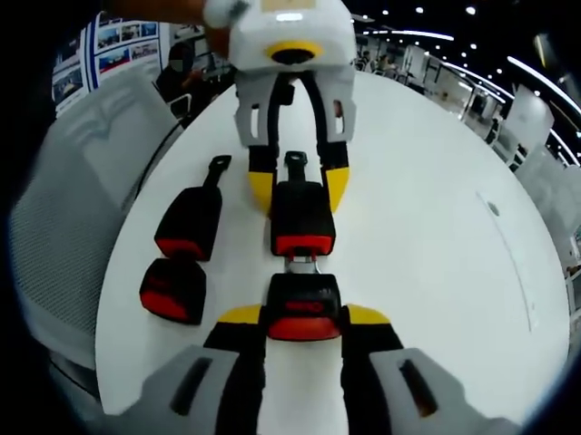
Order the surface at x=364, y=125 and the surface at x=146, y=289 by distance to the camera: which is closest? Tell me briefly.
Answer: The surface at x=146, y=289.
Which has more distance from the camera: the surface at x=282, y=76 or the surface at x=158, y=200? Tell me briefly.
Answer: The surface at x=158, y=200 lies farther out.
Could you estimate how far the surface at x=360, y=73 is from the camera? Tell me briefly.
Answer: Maybe 1009 mm.
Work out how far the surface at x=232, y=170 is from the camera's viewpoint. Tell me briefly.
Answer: 228 mm from the camera.
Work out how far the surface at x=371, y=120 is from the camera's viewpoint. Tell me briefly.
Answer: 371 mm.
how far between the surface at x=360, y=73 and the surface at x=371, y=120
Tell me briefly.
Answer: It comes to 1079 mm.
